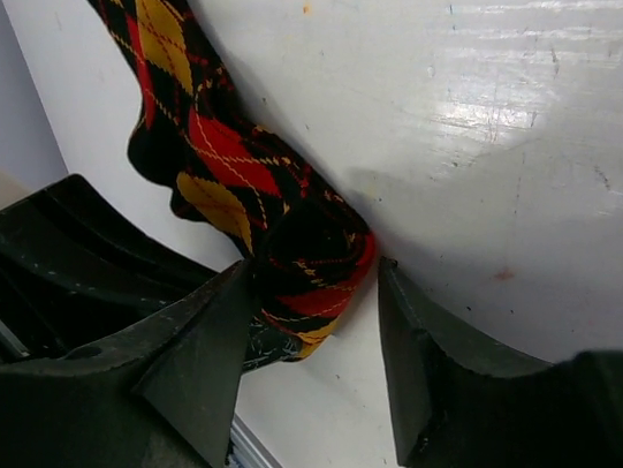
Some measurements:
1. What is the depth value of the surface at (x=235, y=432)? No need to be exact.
16 in
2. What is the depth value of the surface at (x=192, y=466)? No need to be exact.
4 in
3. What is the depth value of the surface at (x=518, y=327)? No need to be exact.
5 in
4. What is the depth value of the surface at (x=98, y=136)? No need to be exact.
15 in
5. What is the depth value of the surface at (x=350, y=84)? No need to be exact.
5 in
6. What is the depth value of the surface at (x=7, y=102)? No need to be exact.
22 in
